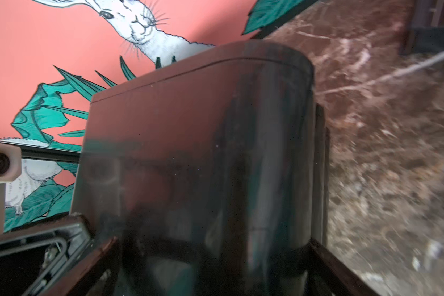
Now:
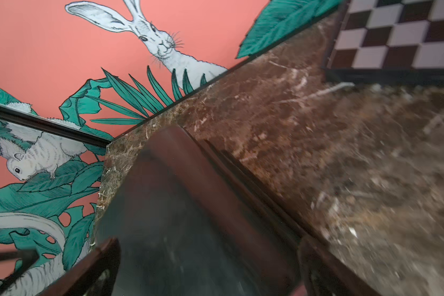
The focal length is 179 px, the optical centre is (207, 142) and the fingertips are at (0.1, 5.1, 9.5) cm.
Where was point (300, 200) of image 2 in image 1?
[387, 252]
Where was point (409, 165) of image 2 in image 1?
out of view
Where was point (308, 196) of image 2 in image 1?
[403, 245]
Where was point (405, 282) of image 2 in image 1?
out of view
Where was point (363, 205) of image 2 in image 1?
out of view
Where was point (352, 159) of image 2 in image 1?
out of view
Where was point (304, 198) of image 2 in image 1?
[396, 249]
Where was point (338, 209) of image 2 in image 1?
out of view
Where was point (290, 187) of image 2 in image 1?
[366, 229]
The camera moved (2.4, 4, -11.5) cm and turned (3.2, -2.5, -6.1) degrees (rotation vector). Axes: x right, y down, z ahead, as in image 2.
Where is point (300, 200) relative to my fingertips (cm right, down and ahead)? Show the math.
Match in image 1: (387, 252)
Lens distortion: small
Without the rotation = (387, 252) rotated by (-3.2, 2.5, 6.1) degrees = (397, 293)
Parallax in x = 397 - 300 = 97 px
Pixels from centre = 397 - 207 = 190 px
Depth = (focal length * move right - pixels from centre * move ahead) / parallax = (179 * 2.4 - 190 * (-11.5)) / 97 = (429.6 - (-2185)) / 97 = 2614.6 / 97 = 27.0 cm
Right of the camera ~ 14.0 cm
Down from the camera ~ 8.1 cm
From the fingertips = (right, down, depth) - fingertips = (14.0, 8.1, 27.0) - (0.1, 5.1, 9.5) = (13.9, 3.0, 17.5) cm
If I closed now, would that point be between the fingertips? no
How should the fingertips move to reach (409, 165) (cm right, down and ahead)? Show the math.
Match in image 1: out of view, so can't triangulate
Depth by eye ~ 20.8 cm
Right of the camera ~ 23.5 cm
Down from the camera ~ 2.4 cm
From the fingertips = (right, down, depth) - fingertips = (23.5, 2.4, 20.8) - (0.1, 5.1, 9.5) = (23.4, -2.7, 11.3) cm
If I closed now, would that point be between the fingertips? no
